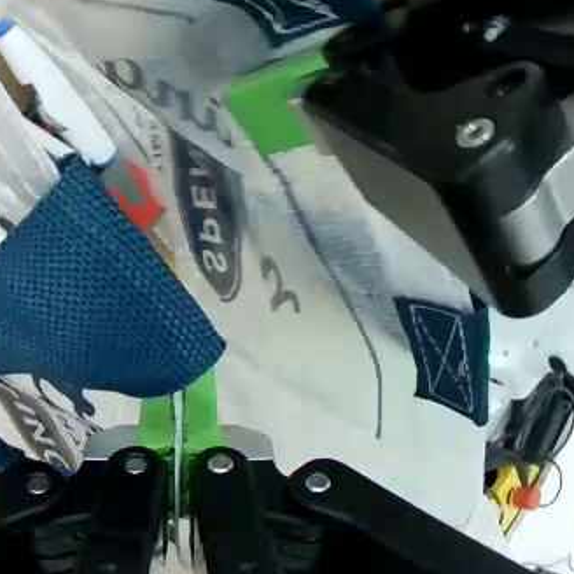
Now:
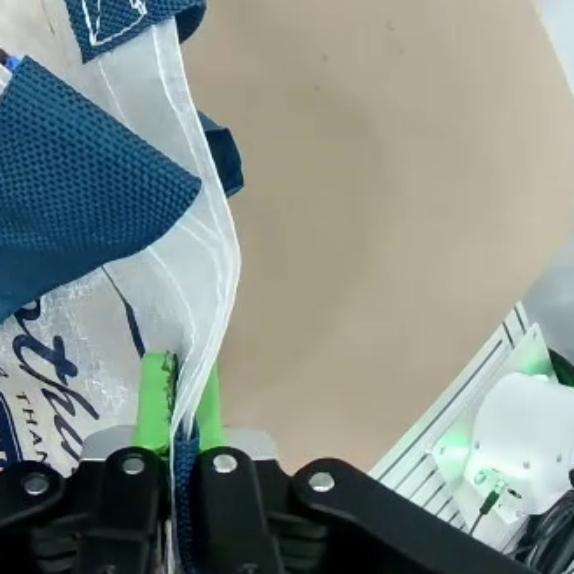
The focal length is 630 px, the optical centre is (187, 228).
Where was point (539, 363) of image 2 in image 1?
hidden
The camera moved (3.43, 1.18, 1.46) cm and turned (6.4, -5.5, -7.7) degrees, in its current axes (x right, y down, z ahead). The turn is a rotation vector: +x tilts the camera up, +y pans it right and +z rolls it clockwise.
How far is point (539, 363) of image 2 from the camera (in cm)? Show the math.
In image 1: hidden, so can't triangulate
Depth by eye ~ 76.8 cm
